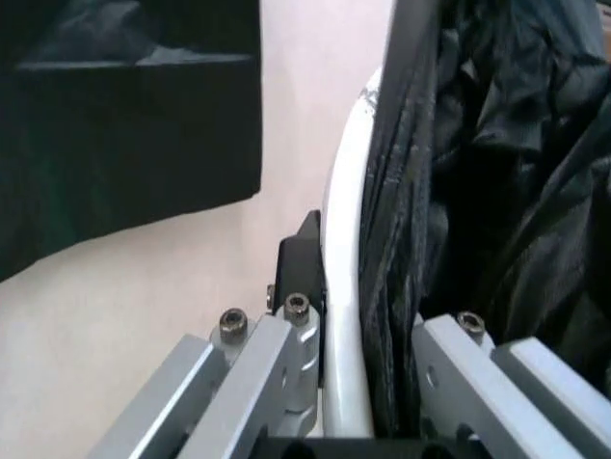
<question>farther from camera: the point at 368,60 or the point at 178,428?</question>
<answer>the point at 368,60</answer>
<question>Need the closer of the point at 124,337 and the point at 482,409 to the camera.</question>
<answer>the point at 482,409</answer>
<question>closer to camera: the point at 146,340 or the point at 216,28?</question>
<answer>the point at 216,28</answer>
<question>Find the depth of the point at 122,104. Report lengths in cm.</question>
<answer>26.5 centimeters</answer>
<question>Quick check: how far is the point at 122,104 from the point at 216,28 (cm)?</question>
<answer>9.6 centimeters</answer>
<question>how far apart the point at 482,409 and the point at 124,337
Report lengths in cm.</question>
<answer>41.4 centimeters</answer>
